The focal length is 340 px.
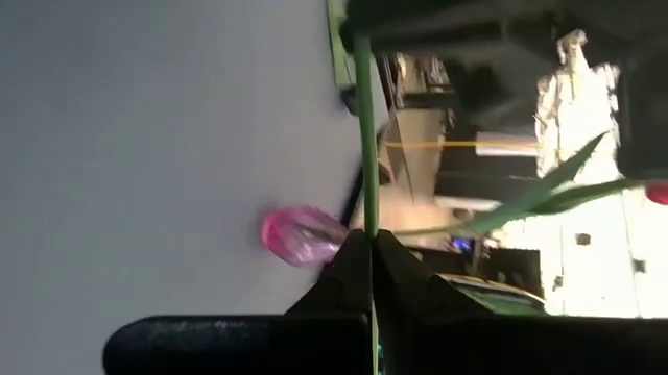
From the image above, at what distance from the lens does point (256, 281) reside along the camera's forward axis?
13.06 inches

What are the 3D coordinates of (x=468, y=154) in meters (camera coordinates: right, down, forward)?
(1.657, -0.445, 4.323)

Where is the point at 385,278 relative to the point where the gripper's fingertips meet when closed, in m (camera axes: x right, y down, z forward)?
(0.000, 0.003, -0.030)

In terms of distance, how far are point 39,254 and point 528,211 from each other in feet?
0.929

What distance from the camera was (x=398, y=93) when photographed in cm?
66.1

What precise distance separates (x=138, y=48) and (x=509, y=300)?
286.9 cm

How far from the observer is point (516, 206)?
0.754ft

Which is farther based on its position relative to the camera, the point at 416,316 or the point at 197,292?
the point at 197,292

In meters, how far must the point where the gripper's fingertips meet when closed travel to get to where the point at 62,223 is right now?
0.167

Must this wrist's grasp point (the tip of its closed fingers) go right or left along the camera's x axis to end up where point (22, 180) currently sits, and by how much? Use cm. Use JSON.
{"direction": "left", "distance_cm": 15.9}

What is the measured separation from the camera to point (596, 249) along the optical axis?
11.586 ft

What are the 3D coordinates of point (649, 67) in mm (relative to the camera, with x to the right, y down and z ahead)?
(114, -45, 123)

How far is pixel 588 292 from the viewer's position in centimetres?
346.5

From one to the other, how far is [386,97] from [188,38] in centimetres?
44.2

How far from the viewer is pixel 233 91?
10.94 inches

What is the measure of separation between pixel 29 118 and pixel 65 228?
0.187 ft

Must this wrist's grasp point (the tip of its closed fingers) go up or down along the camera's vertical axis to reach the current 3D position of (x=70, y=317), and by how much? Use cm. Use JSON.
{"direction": "down", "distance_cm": 5.1}

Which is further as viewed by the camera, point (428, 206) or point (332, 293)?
point (428, 206)

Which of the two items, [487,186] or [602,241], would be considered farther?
[487,186]

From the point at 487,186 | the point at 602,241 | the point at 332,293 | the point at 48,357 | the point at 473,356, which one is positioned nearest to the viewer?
the point at 473,356

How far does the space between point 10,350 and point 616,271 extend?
447.1 centimetres

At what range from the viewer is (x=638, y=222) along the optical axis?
3411 mm

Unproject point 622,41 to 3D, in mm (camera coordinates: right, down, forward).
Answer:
(106, -56, 125)

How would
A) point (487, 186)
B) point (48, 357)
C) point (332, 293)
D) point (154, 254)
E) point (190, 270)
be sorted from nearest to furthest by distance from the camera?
point (332, 293), point (48, 357), point (154, 254), point (190, 270), point (487, 186)

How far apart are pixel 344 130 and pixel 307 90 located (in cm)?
11.7

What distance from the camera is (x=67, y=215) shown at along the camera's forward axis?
17.4 centimetres

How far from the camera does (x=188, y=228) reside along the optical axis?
0.249m
